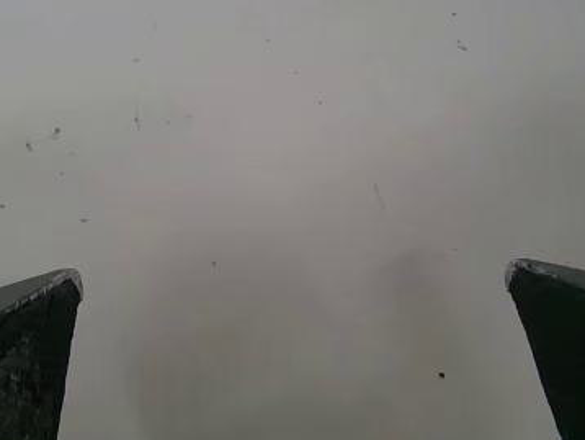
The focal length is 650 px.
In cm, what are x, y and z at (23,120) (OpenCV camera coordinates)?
(-5.6, -2.1, 13.3)

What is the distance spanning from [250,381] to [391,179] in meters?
0.054

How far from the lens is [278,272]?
0.402ft

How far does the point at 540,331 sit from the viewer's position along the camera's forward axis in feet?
0.320

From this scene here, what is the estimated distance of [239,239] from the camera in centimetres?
12.5

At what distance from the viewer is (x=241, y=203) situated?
0.130 metres

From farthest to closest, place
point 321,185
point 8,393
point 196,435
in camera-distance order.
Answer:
1. point 321,185
2. point 196,435
3. point 8,393

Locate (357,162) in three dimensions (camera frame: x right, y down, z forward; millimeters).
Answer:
(14, -12, 141)

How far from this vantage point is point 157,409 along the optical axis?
103 mm

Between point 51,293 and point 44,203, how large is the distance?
41 mm

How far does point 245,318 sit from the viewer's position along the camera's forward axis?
4.57 inches

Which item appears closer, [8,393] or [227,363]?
[8,393]

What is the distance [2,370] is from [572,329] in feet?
0.233

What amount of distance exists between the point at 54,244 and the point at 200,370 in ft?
0.117

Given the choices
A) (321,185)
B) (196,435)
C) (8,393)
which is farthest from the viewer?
(321,185)

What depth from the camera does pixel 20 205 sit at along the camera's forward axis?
0.396 ft

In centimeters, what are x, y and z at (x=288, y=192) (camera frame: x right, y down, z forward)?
(-0.1, -0.6, 13.4)

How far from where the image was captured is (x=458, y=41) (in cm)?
16.9

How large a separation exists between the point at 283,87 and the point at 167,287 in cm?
5.8

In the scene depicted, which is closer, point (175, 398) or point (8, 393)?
point (8, 393)

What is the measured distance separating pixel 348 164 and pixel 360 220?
14mm

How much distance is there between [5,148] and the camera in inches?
5.06
